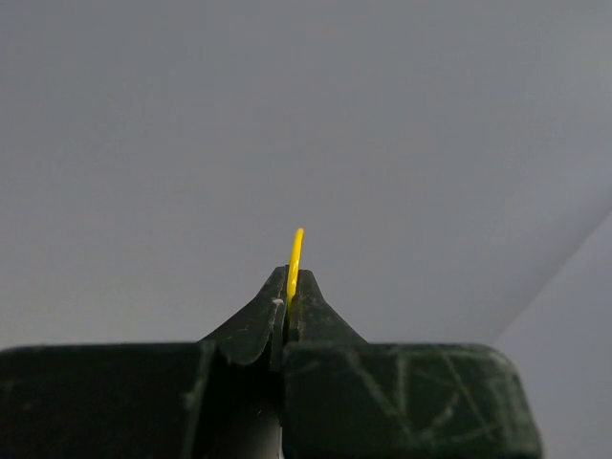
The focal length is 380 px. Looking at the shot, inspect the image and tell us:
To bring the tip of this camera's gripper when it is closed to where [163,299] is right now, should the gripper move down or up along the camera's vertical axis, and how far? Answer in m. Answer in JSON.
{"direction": "down", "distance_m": 0.053}

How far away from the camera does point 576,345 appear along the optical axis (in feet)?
2.142

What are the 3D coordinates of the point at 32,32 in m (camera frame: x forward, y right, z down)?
(0.286, -0.213, -0.156)

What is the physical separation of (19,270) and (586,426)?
2.687 ft

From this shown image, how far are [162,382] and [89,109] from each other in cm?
35.0

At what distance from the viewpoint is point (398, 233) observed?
0.505 metres

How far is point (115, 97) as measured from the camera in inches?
12.51

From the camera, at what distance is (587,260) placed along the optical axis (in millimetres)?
683

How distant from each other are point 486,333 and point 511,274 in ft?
0.389

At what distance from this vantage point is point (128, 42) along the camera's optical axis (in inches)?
12.23

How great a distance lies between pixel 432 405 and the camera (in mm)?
31

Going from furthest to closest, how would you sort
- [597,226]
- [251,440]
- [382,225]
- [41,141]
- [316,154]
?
[597,226] → [382,225] → [316,154] → [41,141] → [251,440]

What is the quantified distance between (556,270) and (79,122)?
754 mm

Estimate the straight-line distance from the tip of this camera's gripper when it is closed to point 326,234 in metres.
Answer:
0.314

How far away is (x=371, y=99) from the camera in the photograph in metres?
0.416

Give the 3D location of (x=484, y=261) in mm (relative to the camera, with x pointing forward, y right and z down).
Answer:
(592, 279, 42)

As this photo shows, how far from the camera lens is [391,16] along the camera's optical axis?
392 millimetres

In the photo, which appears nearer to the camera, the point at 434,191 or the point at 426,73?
the point at 426,73

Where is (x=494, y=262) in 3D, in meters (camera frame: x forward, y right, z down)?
(0.602, 0.301, 0.045)

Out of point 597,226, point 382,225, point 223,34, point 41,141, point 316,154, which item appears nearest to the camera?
point 41,141

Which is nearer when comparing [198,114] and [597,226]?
[198,114]

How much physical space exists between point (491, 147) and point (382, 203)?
176 mm

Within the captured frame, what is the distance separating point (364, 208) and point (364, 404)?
44.4cm

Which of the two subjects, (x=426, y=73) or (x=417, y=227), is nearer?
(x=426, y=73)

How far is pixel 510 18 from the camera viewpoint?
0.440 m

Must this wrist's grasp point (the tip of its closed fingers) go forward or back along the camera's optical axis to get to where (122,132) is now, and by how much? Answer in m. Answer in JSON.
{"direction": "forward", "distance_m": 0.178}

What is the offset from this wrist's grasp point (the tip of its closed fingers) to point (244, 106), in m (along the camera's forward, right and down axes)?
(0.216, -0.057, -0.142)
